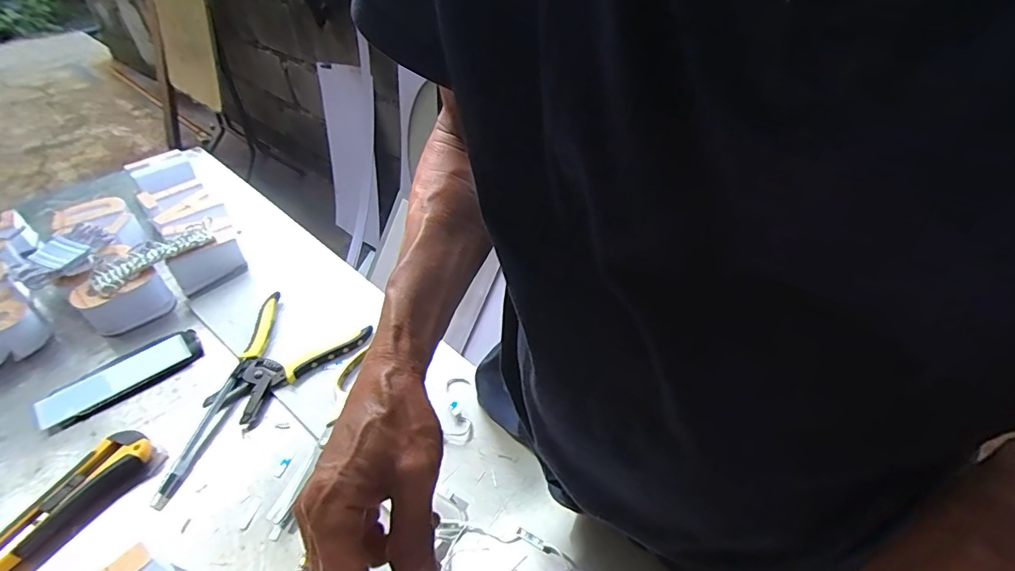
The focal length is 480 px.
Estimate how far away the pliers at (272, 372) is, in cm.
52.5
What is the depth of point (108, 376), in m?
0.509
